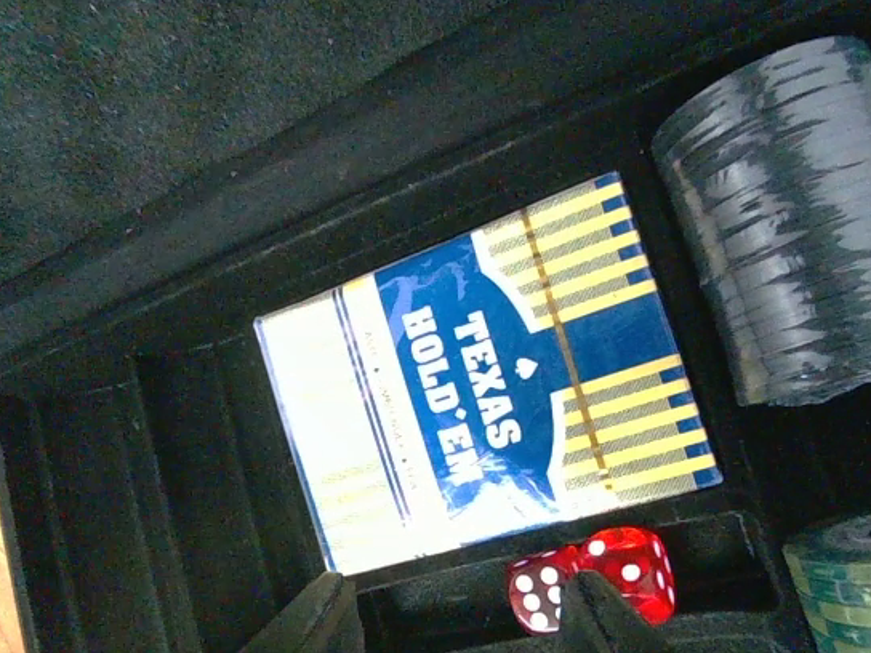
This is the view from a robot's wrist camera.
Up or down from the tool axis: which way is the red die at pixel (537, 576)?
You'd move down.

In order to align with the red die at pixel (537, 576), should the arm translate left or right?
Easy: right.

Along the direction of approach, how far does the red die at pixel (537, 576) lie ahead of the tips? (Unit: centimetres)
3.3 centimetres more.

